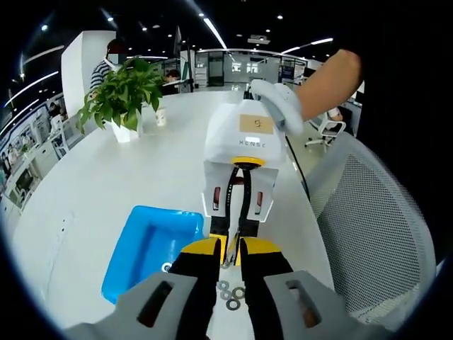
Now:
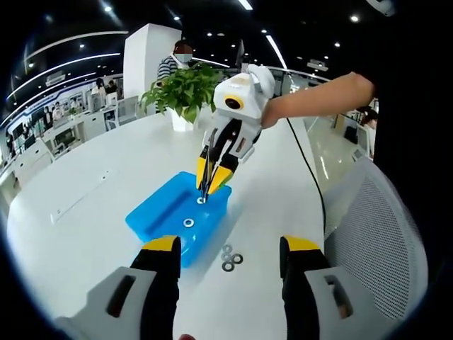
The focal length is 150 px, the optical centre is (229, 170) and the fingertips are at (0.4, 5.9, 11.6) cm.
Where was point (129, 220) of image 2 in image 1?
[105, 292]
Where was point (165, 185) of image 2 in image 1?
[125, 228]
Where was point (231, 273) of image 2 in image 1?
[238, 311]
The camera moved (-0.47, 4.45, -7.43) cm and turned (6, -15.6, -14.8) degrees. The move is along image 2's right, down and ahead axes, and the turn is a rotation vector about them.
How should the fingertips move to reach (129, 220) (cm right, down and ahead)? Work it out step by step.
In image 1: (105, 292)
Lens distortion: too large to triangulate
Estimated depth: about 19.2 cm
Right of the camera: about -16.2 cm
Down from the camera: about 8.0 cm
From the fingertips = (right, down, depth) - fingertips = (-16.2, 8.0, 19.2) - (0.4, 5.9, 11.6) = (-16.6, 2.1, 7.6) cm
Between the fingers? no
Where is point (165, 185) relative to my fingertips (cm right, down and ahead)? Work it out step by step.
In image 1: (125, 228)
Lens distortion: too large to triangulate
Estimated depth: about 27.0 cm
Right of the camera: about -12.4 cm
Down from the camera: about 2.8 cm
From the fingertips = (right, down, depth) - fingertips = (-12.4, 2.8, 27.0) - (0.4, 5.9, 11.6) = (-12.8, -3.1, 15.4) cm
Between the fingers? no
